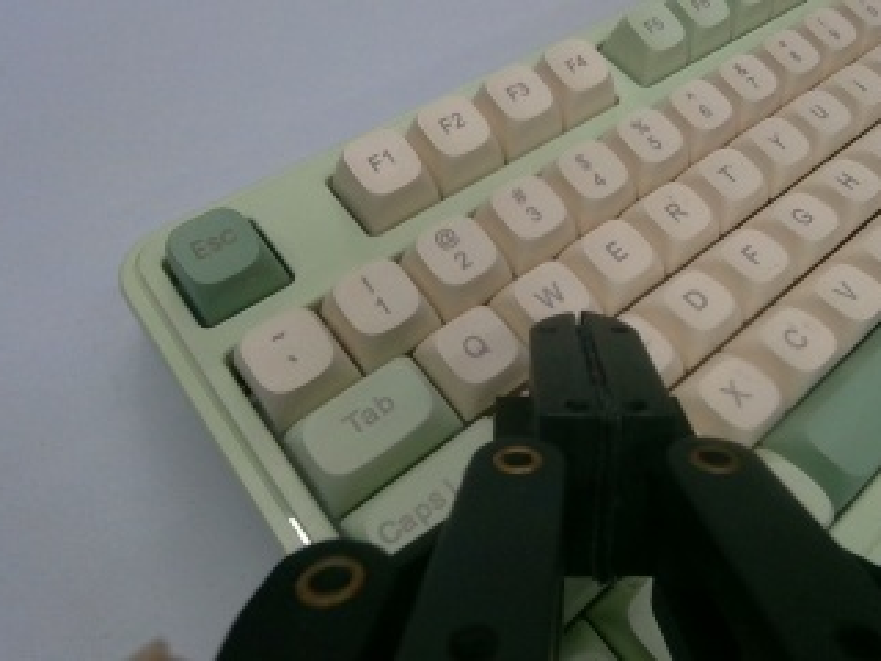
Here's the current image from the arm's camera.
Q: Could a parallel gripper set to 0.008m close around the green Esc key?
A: No
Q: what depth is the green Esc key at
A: 0.113m
